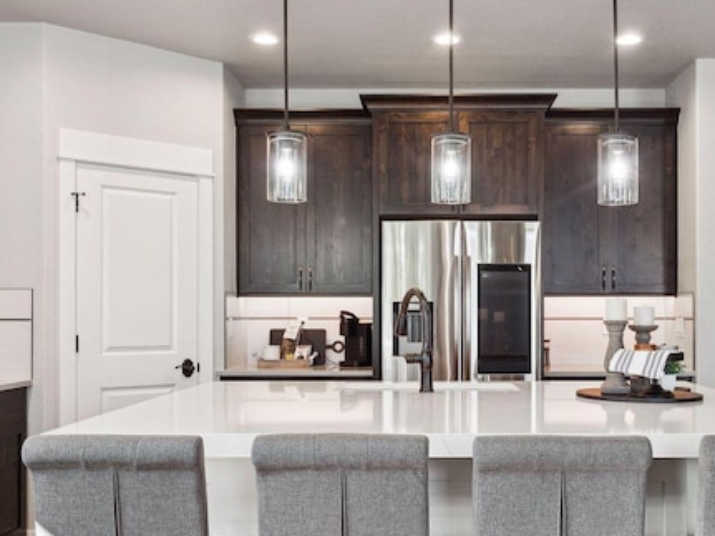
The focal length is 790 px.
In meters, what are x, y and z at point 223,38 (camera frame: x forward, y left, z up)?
(4.32, 0.71, 1.22)

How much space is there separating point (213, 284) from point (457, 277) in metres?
1.42

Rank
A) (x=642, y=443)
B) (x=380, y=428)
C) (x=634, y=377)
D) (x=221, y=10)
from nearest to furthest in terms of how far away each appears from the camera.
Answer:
1. (x=642, y=443)
2. (x=380, y=428)
3. (x=634, y=377)
4. (x=221, y=10)

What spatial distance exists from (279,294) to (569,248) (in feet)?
6.07

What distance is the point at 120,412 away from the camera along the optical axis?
7.71ft

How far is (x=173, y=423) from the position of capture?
206 cm

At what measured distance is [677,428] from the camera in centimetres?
190

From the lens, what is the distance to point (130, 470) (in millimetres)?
1668

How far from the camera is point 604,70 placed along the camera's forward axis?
15.5 ft

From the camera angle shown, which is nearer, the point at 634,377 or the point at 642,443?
the point at 642,443

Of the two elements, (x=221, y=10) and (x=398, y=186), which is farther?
(x=398, y=186)

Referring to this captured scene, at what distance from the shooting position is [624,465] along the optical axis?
5.19ft

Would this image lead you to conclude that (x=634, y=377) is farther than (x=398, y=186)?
No

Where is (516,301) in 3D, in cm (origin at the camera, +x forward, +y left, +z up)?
(456, -93, -19)

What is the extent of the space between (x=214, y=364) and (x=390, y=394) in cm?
211

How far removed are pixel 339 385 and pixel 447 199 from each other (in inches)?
34.4

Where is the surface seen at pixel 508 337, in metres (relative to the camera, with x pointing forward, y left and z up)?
(4.56, -0.88, -0.41)

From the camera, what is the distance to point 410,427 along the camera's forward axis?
1.96 m

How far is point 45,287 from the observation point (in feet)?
13.3

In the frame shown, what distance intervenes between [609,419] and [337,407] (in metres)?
0.80

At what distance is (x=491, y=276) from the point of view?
4.57 metres

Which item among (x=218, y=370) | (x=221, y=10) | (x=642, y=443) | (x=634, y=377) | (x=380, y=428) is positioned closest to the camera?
(x=642, y=443)

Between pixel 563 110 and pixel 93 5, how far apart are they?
2.71 meters
